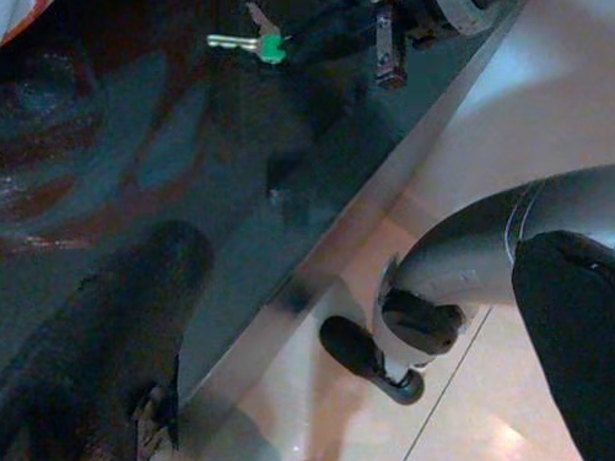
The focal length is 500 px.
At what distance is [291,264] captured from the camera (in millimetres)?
235

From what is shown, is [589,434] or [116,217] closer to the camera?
[589,434]

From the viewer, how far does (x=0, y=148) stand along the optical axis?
0.255 meters

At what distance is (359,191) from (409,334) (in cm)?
27.2

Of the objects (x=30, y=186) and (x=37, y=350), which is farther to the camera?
(x=30, y=186)

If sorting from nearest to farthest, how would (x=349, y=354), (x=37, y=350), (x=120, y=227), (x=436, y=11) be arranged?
(x=37, y=350) → (x=436, y=11) → (x=120, y=227) → (x=349, y=354)

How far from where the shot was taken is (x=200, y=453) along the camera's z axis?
2.329ft

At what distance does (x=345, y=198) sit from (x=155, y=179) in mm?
95

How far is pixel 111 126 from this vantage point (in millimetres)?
260

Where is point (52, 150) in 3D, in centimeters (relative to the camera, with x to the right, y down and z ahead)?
(-13.1, -4.1, 25.5)

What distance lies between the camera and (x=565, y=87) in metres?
0.503

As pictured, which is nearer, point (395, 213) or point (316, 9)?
point (316, 9)

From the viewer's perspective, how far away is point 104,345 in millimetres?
64

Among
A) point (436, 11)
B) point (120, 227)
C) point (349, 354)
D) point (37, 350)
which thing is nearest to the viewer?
point (37, 350)

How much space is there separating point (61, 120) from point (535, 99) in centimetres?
47.4

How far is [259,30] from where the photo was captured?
280mm

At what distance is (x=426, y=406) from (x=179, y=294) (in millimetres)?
765

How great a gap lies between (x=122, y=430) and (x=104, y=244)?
18.4 cm

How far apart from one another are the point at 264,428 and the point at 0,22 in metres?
0.648

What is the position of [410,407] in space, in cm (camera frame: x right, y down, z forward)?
(15.7, 27.2, 77.4)

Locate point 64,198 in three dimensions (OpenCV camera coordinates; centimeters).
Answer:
(-11.9, -1.6, 24.5)

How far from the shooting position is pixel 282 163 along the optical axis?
0.251m

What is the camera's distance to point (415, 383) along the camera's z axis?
755 millimetres
